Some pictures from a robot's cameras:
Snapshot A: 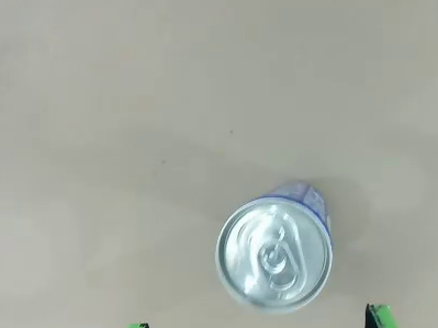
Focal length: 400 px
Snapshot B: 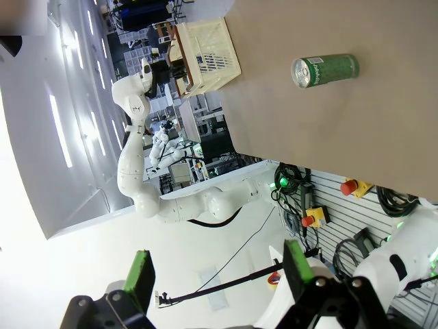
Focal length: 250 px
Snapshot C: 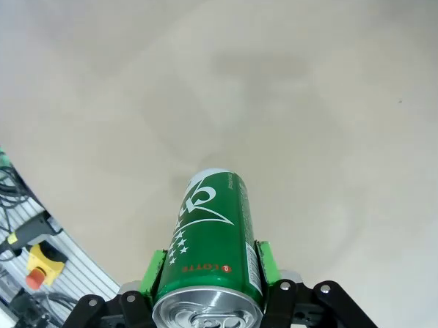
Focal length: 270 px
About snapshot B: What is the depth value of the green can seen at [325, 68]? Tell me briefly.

373 mm from the camera.

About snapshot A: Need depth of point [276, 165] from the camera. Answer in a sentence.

It's 306 mm away.

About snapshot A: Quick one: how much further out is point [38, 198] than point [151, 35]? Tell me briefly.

Just about 63 mm.

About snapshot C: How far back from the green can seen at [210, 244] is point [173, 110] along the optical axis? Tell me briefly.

Roughly 124 mm.

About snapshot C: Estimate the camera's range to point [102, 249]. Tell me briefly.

About 334 mm.

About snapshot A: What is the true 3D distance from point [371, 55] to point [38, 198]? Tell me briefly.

roughly 360 mm

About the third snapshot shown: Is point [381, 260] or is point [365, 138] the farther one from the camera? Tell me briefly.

Probably point [381, 260].

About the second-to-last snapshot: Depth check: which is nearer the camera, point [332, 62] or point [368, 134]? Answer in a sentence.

Point [332, 62] is in front.

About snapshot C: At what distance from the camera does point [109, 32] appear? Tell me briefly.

Maybe 234 mm.

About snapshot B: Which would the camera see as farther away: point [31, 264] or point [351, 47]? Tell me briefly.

Point [31, 264], I'd say.

